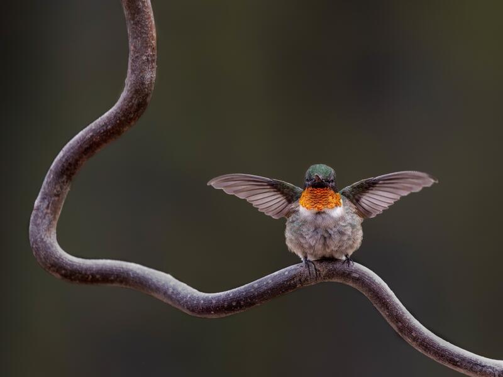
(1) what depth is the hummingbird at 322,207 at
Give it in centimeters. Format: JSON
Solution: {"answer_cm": 39.7}
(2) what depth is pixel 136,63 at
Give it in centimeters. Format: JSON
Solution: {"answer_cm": 38.7}
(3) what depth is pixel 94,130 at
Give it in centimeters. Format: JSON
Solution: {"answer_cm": 39.4}
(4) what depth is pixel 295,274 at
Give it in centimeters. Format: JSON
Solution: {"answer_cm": 37.6}
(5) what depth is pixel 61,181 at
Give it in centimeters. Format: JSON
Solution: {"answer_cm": 40.0}
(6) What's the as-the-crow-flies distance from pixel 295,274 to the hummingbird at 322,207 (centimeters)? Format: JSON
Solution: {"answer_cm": 3.6}
